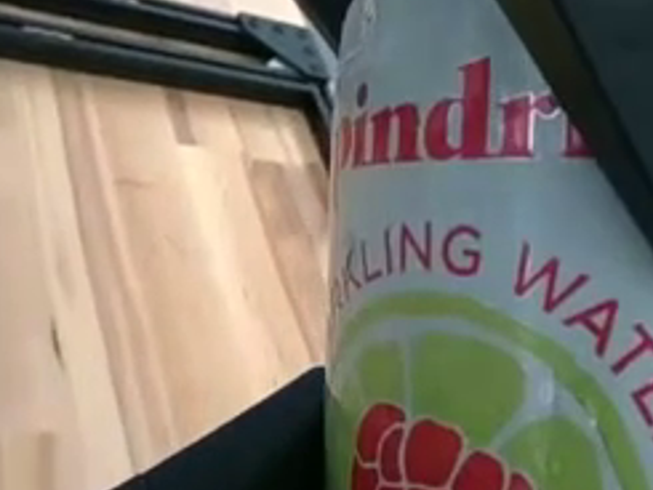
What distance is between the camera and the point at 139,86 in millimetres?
612

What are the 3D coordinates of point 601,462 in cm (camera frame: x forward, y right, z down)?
(7.1, 2.4, 1.9)

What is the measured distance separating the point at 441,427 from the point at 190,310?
0.43 meters

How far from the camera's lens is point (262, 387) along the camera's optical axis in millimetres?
487

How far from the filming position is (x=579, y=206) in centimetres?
7.2

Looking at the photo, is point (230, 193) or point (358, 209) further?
point (230, 193)

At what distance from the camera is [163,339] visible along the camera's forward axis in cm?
48.3

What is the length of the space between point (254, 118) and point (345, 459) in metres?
0.57

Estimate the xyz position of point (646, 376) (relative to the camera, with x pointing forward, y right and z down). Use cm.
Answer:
(7.1, 2.8, 1.2)

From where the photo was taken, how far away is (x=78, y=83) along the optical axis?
0.59 m

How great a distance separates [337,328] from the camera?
9.1 cm

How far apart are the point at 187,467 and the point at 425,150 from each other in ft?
0.12

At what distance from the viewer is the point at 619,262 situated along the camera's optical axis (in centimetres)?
7.1

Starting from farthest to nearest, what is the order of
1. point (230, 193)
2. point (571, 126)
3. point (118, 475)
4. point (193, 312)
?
point (230, 193), point (193, 312), point (118, 475), point (571, 126)

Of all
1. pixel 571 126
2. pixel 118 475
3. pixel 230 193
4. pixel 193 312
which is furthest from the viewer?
pixel 230 193

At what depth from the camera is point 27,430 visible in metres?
0.42

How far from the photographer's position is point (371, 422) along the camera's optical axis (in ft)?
0.27

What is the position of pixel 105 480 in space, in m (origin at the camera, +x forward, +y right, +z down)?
(0.417, -0.096, 0.106)

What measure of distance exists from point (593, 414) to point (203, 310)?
0.44m

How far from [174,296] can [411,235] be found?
434 mm

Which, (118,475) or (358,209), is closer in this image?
(358,209)

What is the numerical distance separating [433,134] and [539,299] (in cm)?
1.8
